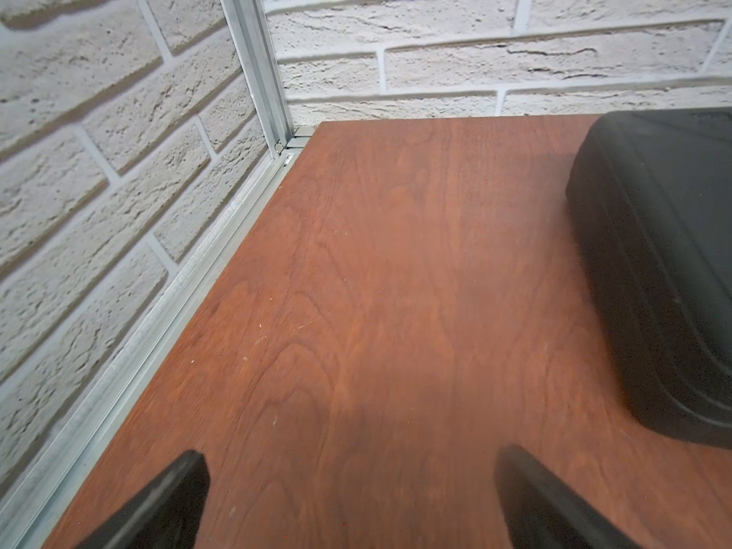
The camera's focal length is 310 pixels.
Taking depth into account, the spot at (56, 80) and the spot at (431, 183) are 11 inches apart.
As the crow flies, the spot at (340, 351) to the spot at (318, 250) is 4 inches.
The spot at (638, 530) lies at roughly 5 inches from the camera.
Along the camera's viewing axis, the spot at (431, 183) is 12 inches out.
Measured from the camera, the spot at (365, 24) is 14 inches away.
